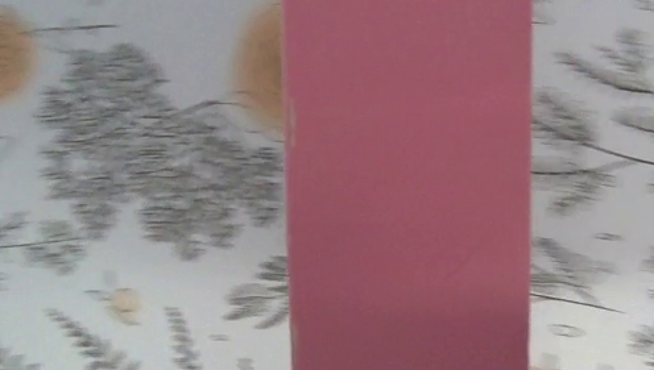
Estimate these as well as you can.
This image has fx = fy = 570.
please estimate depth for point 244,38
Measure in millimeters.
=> About 174 mm
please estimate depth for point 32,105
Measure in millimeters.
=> About 195 mm
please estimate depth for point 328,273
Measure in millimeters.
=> About 63 mm
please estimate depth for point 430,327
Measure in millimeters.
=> About 62 mm
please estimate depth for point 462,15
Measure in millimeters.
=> About 63 mm
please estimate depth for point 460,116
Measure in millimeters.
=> About 62 mm
